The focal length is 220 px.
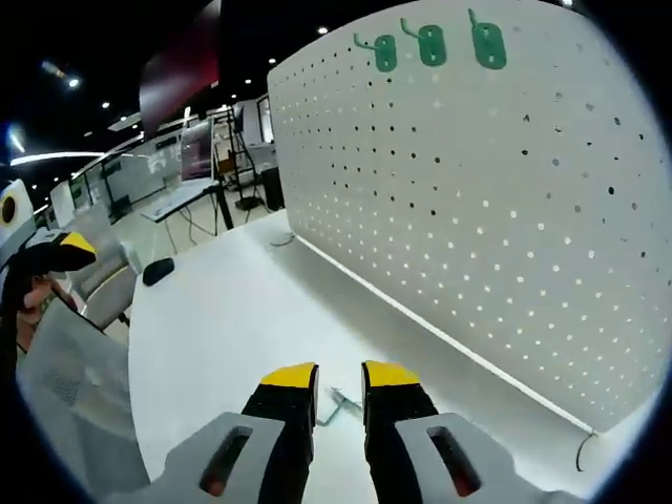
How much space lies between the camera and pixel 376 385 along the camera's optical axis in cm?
8.3

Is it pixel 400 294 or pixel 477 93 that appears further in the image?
pixel 400 294

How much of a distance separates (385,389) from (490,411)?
0.20m

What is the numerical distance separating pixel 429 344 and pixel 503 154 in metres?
0.22

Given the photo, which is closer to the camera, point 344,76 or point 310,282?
point 344,76

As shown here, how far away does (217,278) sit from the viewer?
388 mm

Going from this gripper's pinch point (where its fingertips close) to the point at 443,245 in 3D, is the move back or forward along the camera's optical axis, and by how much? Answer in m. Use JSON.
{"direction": "forward", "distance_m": 0.074}

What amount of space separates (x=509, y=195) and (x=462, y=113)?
0.07 m

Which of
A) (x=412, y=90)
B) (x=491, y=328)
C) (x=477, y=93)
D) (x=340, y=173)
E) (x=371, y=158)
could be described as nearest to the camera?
(x=477, y=93)

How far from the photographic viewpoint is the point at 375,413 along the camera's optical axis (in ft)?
0.21

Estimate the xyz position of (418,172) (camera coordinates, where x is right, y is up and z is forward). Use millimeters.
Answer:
(74, 82, 189)

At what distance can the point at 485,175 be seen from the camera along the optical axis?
0.14 metres

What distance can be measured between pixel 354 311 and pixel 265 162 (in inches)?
199.85

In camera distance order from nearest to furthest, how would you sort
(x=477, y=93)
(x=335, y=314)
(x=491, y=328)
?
1. (x=477, y=93)
2. (x=491, y=328)
3. (x=335, y=314)

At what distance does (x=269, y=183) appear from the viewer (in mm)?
2526

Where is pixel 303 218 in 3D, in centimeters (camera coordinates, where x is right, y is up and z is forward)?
(-6.9, 8.0, 42.3)

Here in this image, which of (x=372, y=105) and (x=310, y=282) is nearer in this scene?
(x=372, y=105)

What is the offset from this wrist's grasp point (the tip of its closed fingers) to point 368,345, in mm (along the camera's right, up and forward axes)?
(23, -50, 127)

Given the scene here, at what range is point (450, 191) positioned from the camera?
171mm

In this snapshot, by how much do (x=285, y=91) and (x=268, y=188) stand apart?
8.223 ft

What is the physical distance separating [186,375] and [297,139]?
394 mm

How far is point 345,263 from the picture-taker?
366 mm

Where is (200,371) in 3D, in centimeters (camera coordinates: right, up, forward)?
(-18.4, -14.7, 22.3)

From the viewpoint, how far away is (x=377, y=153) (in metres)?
0.22

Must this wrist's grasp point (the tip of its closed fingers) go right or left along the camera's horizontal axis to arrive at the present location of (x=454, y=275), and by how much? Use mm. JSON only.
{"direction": "right", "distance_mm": 105}

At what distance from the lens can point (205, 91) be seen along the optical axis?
1.333 feet

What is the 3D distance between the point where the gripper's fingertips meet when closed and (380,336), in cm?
14.9
